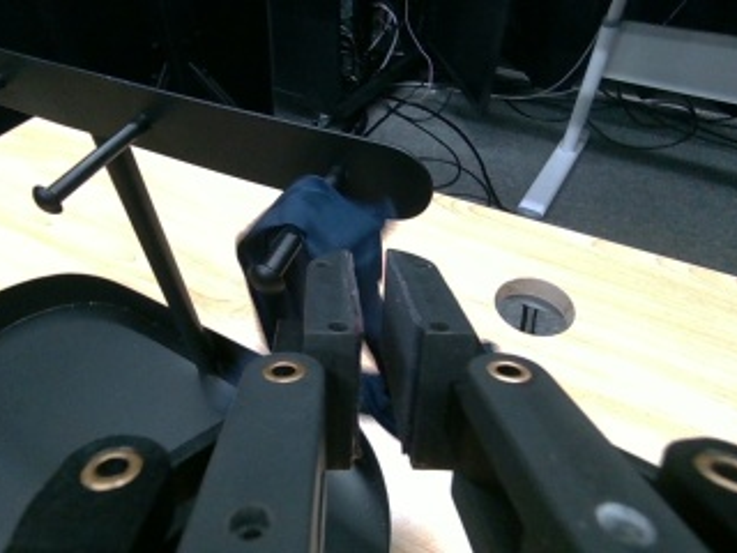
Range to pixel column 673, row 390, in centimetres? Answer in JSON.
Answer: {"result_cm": 29.3}
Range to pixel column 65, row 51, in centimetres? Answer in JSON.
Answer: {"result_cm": 107.3}
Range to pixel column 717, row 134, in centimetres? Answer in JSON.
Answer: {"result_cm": 162.0}
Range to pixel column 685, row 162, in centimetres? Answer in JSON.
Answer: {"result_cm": 152.3}
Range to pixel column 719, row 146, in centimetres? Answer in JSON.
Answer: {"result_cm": 157.6}
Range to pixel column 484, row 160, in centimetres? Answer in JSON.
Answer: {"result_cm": 154.7}
